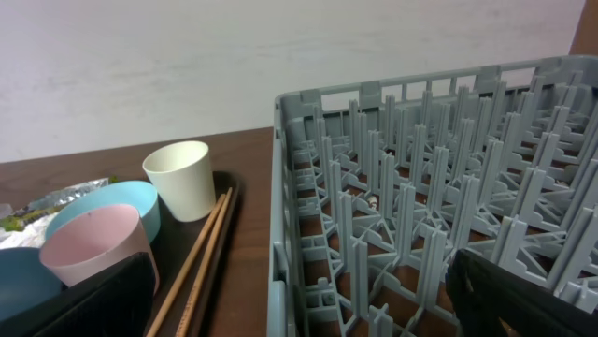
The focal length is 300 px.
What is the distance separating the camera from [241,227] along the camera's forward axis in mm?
363

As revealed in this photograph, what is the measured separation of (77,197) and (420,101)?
0.51m

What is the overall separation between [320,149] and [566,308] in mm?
398

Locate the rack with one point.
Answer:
(421, 187)

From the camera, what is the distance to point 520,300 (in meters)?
0.07

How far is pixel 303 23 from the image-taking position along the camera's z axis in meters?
0.52

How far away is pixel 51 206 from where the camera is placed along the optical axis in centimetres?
39.4

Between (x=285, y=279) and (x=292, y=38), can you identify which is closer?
(x=285, y=279)

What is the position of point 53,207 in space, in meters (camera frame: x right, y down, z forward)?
(-0.315, 0.052, 0.390)

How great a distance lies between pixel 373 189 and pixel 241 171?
20.4cm

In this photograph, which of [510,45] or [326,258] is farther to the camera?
[510,45]

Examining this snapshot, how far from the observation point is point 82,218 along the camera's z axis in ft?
0.90

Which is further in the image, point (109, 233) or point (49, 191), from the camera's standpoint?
point (49, 191)

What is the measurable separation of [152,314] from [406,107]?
0.42 m

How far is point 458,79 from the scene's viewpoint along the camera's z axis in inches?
17.97

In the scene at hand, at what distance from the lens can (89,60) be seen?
0.54 metres

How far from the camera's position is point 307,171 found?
43.6 centimetres

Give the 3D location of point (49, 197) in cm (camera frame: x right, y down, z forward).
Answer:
(-33.9, 4.1, 41.1)
